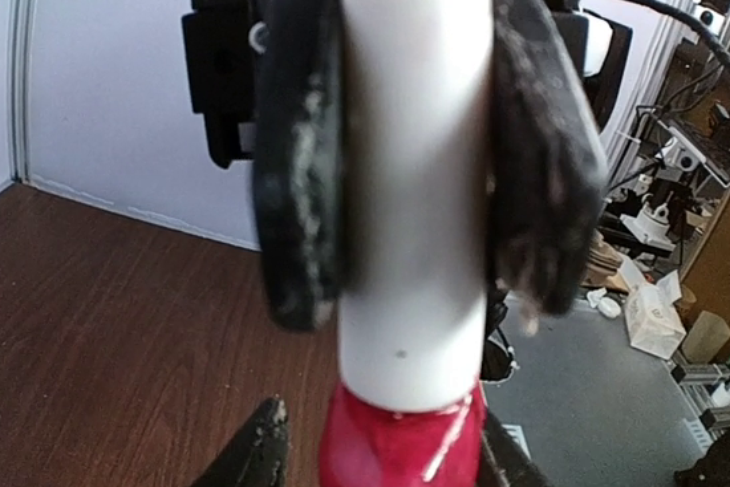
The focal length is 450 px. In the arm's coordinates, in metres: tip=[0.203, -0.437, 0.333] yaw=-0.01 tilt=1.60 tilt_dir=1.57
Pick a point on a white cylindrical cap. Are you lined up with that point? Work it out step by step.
White cylindrical cap: pixel (417, 16)
Going straight down, the gripper lands at: (373, 420)
Error right in the picture ≈ -0.017 m, ignoring height (the point only appears right of the landing spot because of the viewpoint)
Error up in the picture ≈ -0.029 m, ignoring height (the point only appears above the landing spot because of the viewpoint)
Picture right, in the arm's axes = (cos(yaw), sin(yaw)) = (cos(-0.01), sin(-0.01)) = (1.000, -0.010)
Picture up, in the arm's axes = (-sin(yaw), cos(yaw)) = (0.010, 1.000)
Move = error right × picture right + error up × picture up = -0.017 × (1.000, -0.010) + (-0.029) × (0.010, 1.000) = (-0.017, -0.029) m
New position = tip + move = (0.203, -0.437) + (-0.017, -0.029) = (0.186, -0.466) m
Distance to move = √((-0.017)² + (-0.029)²) = 0.034 m
Lined up (within 0.02 m)? 0.034 ≥ 0.02, so no
